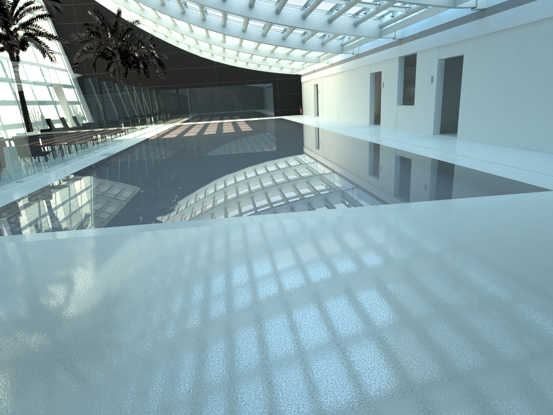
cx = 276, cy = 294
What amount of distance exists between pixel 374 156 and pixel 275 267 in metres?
8.43

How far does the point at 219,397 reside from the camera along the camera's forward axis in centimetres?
244

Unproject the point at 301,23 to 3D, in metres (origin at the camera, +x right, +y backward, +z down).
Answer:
(0.89, -16.97, -9.79)

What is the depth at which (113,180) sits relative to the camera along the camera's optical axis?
34.6 ft

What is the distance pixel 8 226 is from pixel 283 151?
9132 mm

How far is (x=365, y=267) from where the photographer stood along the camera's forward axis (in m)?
4.15

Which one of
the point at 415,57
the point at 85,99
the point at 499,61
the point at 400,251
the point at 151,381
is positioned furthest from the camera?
the point at 415,57

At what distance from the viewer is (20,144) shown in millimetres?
11553

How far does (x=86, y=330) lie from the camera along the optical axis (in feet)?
10.8

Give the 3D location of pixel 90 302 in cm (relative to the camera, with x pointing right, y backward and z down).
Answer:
(-148, -375, 6)

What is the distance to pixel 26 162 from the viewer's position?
1180cm

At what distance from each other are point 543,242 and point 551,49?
7.62m

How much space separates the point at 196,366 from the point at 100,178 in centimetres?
956

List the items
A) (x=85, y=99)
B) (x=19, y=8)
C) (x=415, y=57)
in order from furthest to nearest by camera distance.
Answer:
(x=19, y=8), (x=415, y=57), (x=85, y=99)

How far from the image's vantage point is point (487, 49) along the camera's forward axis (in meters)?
12.0

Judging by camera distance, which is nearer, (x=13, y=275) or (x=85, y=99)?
(x=13, y=275)

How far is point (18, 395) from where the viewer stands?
2576 millimetres

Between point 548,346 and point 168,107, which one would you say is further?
point 168,107

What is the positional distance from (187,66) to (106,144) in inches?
916

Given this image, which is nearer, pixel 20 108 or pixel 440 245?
pixel 440 245

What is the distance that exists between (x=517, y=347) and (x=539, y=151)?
949 cm

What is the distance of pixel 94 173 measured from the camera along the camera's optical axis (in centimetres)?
1193

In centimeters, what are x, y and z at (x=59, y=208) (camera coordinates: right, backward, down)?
(-359, -780, -144)
